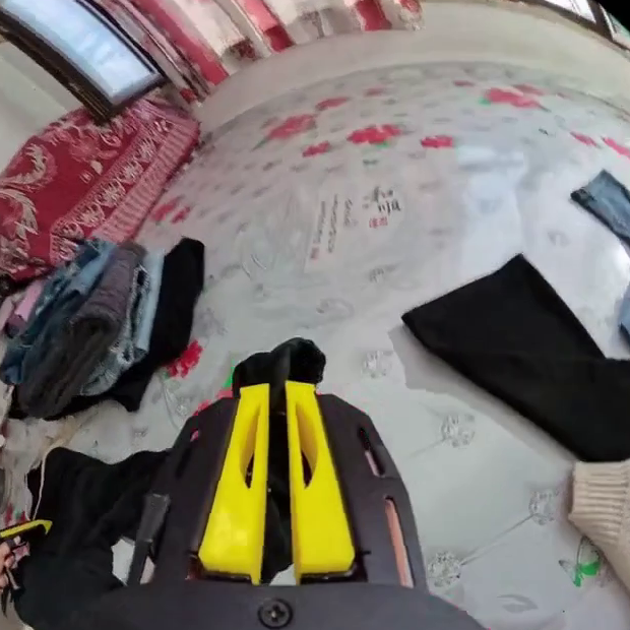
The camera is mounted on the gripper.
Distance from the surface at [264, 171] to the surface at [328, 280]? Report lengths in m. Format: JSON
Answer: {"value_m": 0.809}
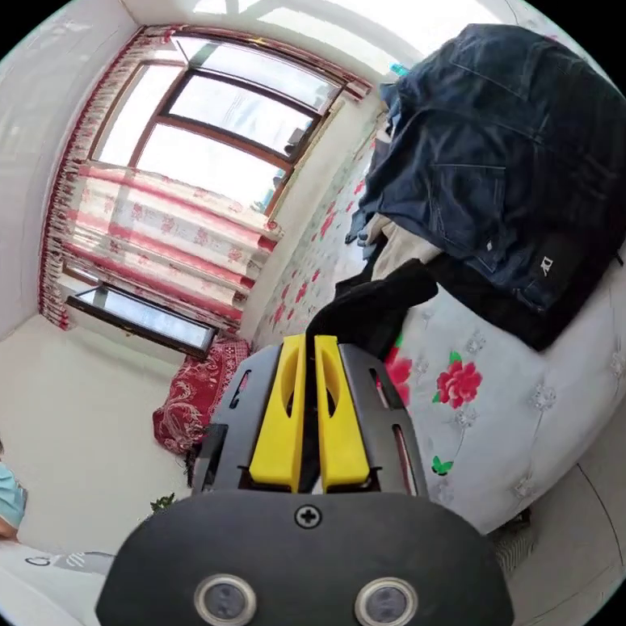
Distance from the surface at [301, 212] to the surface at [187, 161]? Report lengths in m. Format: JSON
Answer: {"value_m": 1.748}
